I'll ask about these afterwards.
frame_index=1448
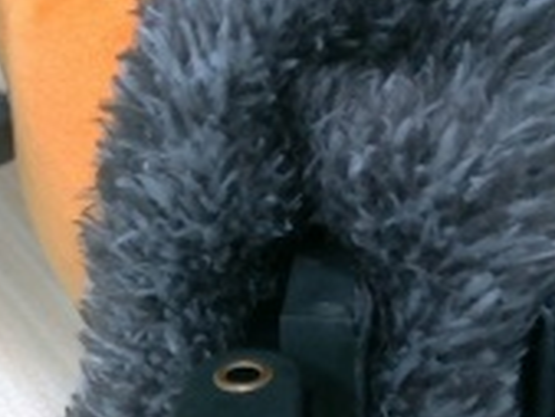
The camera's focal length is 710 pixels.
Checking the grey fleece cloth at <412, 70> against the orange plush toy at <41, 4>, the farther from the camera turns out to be the orange plush toy.
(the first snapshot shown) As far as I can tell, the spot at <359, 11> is 76 millimetres from the camera.
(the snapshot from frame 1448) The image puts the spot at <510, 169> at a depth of 74 millimetres.
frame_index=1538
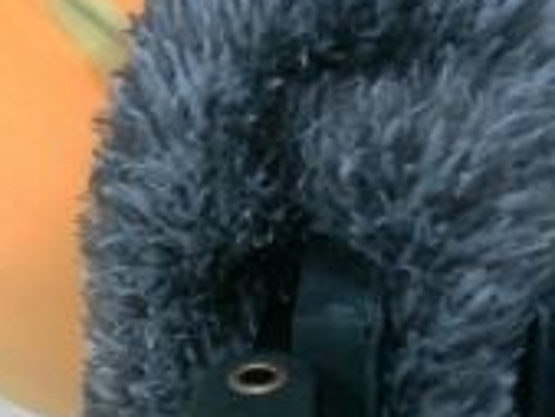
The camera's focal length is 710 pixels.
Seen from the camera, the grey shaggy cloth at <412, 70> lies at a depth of 80 millimetres.
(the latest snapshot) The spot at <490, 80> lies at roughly 76 millimetres from the camera.
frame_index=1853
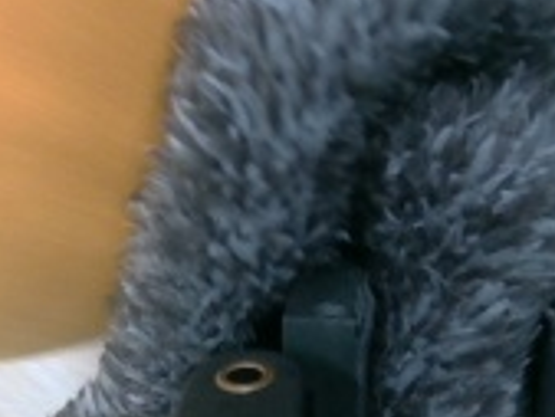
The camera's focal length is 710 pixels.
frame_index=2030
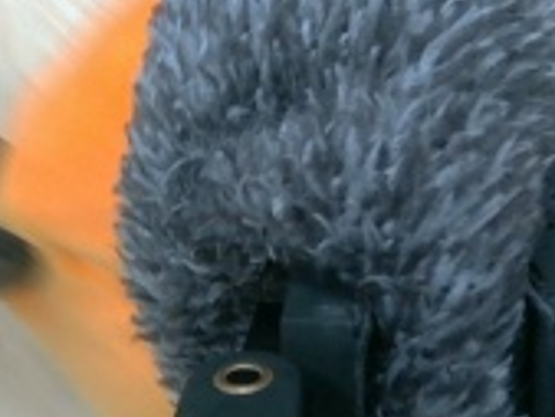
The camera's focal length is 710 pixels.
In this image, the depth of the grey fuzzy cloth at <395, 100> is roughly 78 millimetres.
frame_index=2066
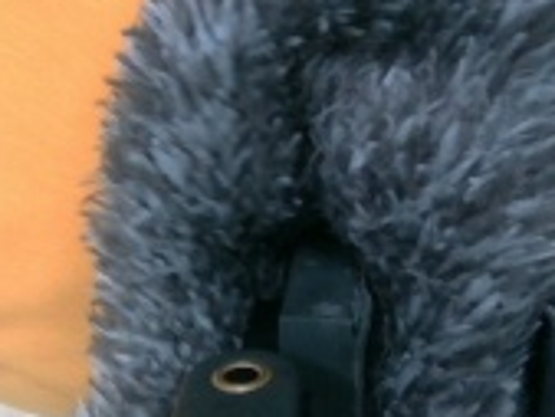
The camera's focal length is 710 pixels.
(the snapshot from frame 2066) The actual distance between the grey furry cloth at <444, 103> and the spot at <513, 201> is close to 13 millimetres.
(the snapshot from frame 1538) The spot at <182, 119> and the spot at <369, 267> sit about 28 millimetres from each other.
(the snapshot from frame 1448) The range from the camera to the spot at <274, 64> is 79 millimetres.
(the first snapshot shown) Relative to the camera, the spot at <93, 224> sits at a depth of 93 millimetres.
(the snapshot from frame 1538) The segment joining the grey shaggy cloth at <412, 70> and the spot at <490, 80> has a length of 9 millimetres.
